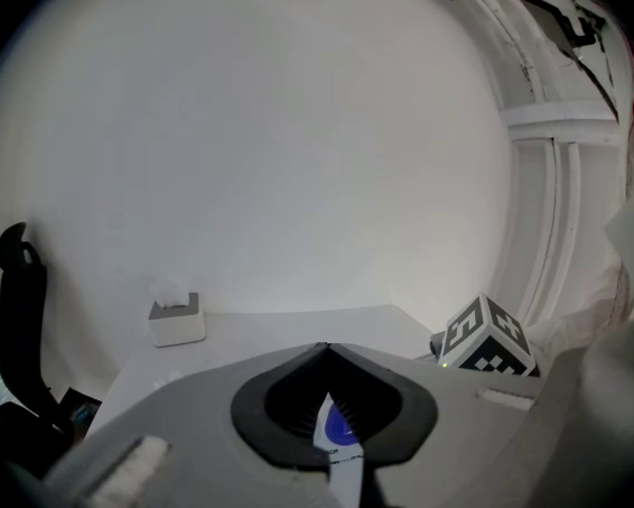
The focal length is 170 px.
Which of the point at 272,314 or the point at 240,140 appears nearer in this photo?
the point at 240,140

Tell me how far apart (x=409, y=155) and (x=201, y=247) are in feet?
2.238

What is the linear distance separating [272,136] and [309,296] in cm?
44.5

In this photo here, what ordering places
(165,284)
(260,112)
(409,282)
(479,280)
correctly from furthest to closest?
(479,280) → (409,282) → (260,112) → (165,284)

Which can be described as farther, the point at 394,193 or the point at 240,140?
the point at 394,193

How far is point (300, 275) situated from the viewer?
47.1cm

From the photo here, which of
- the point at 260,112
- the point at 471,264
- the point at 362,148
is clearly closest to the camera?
the point at 260,112

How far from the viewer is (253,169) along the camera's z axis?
37.7cm

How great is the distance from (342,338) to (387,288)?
278 millimetres

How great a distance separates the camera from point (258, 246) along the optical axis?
0.421 m

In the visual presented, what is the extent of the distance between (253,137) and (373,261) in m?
0.489

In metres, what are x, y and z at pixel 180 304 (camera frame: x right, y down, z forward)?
(-0.314, 0.112, 0.320)

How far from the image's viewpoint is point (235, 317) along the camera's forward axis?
422 millimetres

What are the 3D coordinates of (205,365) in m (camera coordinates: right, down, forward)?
(-0.216, 0.209, 0.253)

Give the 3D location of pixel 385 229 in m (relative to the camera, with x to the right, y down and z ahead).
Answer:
(0.220, -0.081, 0.517)

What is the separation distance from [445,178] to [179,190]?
2.885 ft

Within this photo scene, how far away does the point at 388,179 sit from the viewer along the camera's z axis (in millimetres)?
481

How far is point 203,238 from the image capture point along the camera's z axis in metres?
0.377

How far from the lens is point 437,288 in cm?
67.7

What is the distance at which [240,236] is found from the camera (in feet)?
1.321

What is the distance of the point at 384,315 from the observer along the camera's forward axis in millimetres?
511

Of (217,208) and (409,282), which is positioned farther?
(409,282)

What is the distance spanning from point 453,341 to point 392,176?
0.499m
